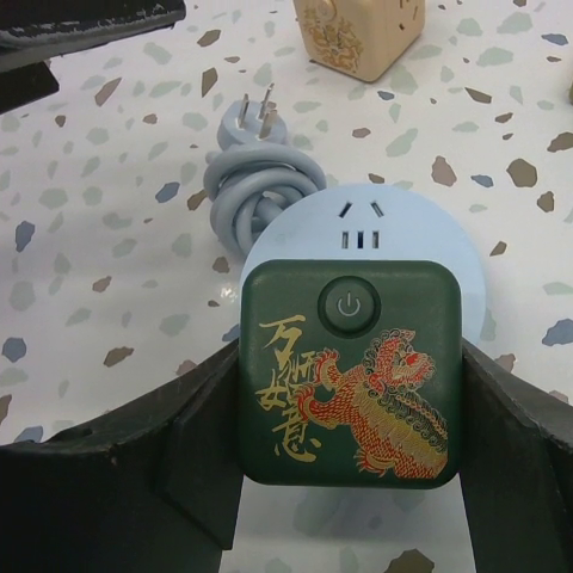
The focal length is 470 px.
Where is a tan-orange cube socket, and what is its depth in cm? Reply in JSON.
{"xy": [352, 36], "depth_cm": 25.9}
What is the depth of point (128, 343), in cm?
23.1
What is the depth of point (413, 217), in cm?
19.9
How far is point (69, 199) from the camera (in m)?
0.279
